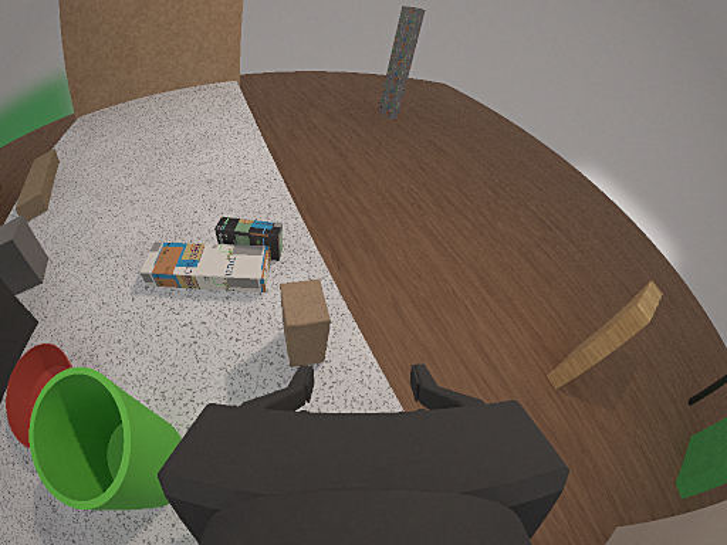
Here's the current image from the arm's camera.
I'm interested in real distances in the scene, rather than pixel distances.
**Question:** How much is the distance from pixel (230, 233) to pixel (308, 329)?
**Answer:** About 14 centimeters.

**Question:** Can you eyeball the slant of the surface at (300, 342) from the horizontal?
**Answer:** About 90°.

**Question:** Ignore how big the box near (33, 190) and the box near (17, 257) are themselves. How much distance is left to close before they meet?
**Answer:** About 12 centimeters.

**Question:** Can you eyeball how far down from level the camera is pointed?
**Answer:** About 48°.

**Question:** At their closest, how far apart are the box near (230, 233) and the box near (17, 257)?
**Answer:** About 24 centimeters.

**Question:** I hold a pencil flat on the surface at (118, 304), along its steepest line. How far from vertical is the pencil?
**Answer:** About 90°.

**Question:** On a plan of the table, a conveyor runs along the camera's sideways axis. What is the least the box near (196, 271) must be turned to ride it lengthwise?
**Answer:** About 5°.

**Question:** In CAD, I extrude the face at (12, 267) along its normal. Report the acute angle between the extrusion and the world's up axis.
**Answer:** About 90°.

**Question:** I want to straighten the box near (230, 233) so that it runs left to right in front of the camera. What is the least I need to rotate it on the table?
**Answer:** About 1°.

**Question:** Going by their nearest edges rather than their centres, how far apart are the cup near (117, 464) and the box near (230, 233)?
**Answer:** About 17 centimeters.

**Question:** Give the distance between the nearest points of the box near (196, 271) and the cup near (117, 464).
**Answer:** About 12 centimeters.

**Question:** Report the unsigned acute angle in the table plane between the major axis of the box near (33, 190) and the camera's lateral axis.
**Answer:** About 49°.

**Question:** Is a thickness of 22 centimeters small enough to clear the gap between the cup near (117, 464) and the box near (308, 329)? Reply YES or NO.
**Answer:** NO.

